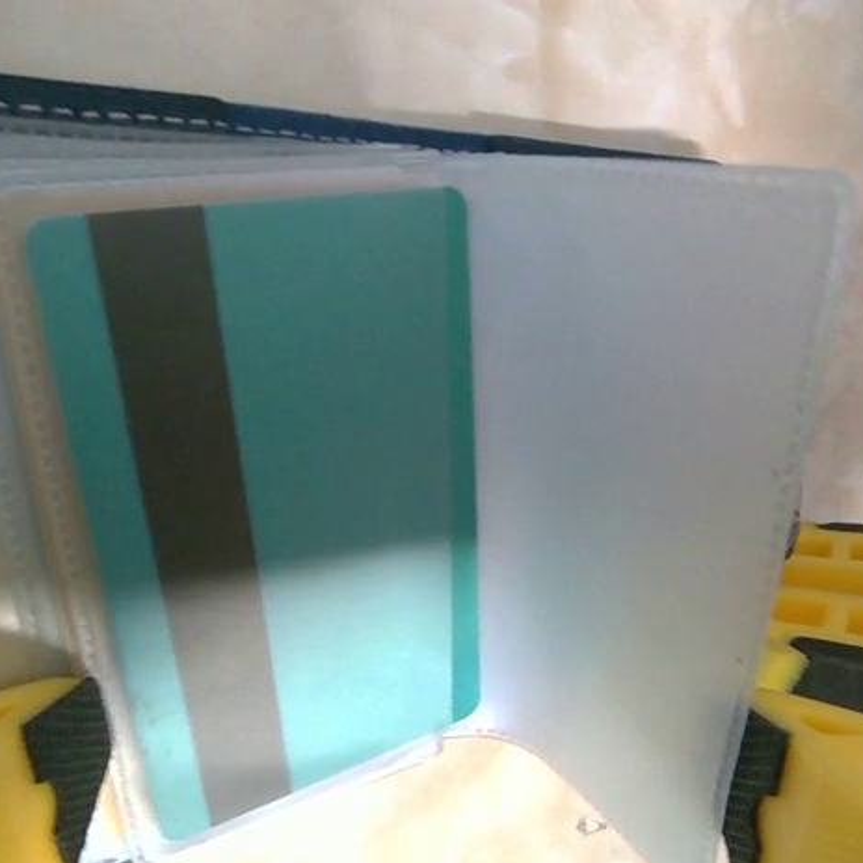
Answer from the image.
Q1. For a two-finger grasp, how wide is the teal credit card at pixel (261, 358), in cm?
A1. 5.6 centimeters

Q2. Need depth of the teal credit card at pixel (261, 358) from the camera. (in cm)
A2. 9.1 centimeters

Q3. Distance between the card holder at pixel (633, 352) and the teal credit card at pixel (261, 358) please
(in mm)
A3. 45 millimeters

